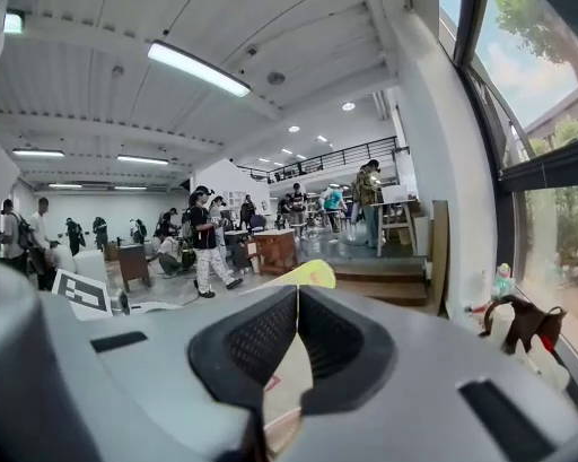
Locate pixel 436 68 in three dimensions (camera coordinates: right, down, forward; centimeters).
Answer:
(95.9, -102.0, 57.4)

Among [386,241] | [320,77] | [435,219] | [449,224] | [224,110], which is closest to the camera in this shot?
[449,224]

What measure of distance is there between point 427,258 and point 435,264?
0.343 metres

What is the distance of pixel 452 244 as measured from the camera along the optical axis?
3.089 feet

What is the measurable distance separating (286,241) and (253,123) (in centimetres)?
235.7

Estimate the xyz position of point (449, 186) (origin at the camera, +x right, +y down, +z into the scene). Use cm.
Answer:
(104.6, -25.2, 82.8)

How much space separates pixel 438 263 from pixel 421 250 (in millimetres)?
627

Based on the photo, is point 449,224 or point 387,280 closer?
point 449,224

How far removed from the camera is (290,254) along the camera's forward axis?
2.841 m

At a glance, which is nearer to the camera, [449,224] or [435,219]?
[449,224]

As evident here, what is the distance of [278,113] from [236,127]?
3.303 feet

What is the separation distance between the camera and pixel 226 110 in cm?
236.7

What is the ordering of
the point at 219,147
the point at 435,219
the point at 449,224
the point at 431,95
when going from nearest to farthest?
the point at 431,95 → the point at 449,224 → the point at 435,219 → the point at 219,147

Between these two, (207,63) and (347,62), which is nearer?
(207,63)

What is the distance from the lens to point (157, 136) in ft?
8.474

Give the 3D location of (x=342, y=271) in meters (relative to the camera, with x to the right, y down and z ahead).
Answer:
(0.701, 0.549, 2.209)

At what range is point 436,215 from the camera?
53.54 inches

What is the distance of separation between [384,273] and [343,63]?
269.6cm

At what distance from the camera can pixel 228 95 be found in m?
2.011

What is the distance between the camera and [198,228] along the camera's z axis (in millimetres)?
2298

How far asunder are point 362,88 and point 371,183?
1498 mm

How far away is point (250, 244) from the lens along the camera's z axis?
287.6cm

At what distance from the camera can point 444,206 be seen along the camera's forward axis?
106.4 centimetres
